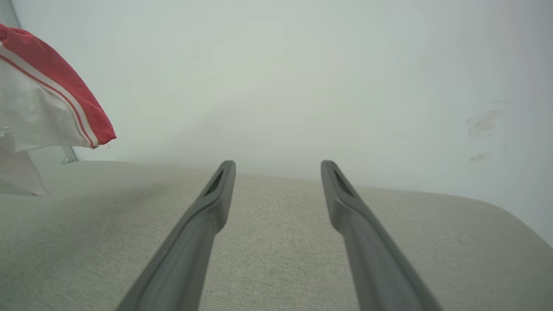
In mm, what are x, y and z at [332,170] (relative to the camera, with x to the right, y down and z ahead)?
(25, 7, 96)

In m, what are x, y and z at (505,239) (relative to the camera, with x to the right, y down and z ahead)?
(0.360, 0.132, 0.317)

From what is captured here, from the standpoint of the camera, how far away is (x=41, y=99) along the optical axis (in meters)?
0.248

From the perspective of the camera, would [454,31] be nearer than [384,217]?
No

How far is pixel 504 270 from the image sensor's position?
0.266 m

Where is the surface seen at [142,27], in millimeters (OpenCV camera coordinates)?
(-369, -353, 573)

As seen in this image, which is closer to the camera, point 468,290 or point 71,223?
point 468,290

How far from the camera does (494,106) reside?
476 millimetres

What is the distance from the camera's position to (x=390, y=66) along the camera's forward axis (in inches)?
19.36

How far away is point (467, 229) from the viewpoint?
33.5 centimetres

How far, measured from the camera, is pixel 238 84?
1.913 feet

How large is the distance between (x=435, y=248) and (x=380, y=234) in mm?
321

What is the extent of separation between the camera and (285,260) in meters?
0.280

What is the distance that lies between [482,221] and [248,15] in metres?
0.636

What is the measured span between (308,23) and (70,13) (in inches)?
27.85

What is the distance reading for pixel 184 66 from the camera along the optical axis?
1.950ft

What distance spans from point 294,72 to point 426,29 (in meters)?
0.300

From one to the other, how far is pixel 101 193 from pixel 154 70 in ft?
1.249

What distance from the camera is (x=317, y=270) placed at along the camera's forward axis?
0.268 metres

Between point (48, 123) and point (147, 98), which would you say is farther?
point (147, 98)

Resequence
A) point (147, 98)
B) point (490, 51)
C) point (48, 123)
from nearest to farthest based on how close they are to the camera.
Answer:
point (48, 123) < point (490, 51) < point (147, 98)

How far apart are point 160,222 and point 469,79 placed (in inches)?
27.21

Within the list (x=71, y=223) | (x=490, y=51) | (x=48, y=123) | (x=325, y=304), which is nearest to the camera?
(x=325, y=304)
